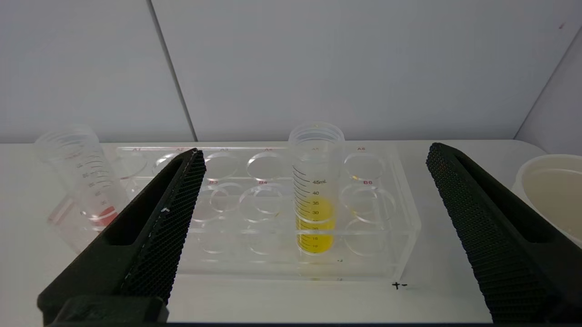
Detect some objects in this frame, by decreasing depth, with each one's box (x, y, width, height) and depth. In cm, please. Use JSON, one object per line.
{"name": "clear acrylic tube rack", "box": [49, 141, 372, 141], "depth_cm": 25.2}
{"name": "white plastic cup", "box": [512, 154, 70, 94], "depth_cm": 18.5}
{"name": "white plastic cup", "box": [35, 124, 94, 102], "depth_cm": 17.8}

